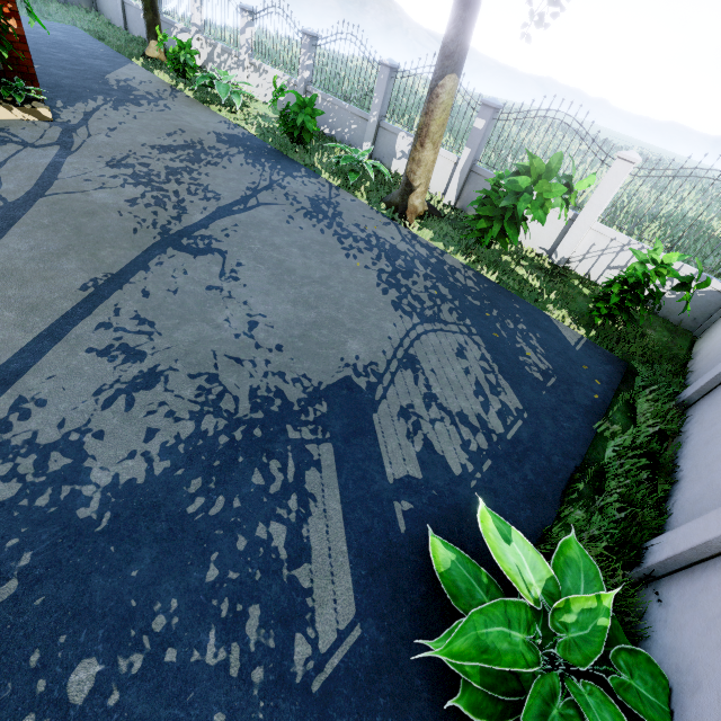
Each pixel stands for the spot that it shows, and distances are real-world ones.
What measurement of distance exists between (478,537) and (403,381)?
194 centimetres

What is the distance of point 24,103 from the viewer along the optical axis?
7.36 metres

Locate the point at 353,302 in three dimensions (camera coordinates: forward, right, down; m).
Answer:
(5.59, -0.11, -0.90)

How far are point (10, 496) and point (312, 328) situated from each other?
3.28 metres

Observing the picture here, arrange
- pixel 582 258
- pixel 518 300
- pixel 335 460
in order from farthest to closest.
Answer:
1. pixel 582 258
2. pixel 518 300
3. pixel 335 460

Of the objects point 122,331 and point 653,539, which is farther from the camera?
point 122,331

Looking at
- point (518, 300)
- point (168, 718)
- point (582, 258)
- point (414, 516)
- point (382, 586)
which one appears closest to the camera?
point (168, 718)

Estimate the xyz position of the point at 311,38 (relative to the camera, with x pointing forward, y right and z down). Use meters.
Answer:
(11.04, -1.50, -9.85)

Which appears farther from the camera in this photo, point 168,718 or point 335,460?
point 335,460

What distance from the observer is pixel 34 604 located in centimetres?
227

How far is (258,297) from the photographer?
5.08 m

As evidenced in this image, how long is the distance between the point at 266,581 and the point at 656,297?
734 cm

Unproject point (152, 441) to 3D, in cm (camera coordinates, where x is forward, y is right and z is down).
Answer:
(321, -185, 72)

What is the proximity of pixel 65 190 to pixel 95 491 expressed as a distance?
5.53 m

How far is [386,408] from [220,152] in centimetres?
823

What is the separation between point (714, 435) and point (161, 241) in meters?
7.71

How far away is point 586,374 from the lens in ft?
18.9

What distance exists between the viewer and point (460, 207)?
9992 mm

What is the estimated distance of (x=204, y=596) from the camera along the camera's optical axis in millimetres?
2510

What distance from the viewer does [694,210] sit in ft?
53.6

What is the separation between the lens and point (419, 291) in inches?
251

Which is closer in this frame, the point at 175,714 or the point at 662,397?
the point at 175,714

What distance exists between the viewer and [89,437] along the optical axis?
3.10 meters
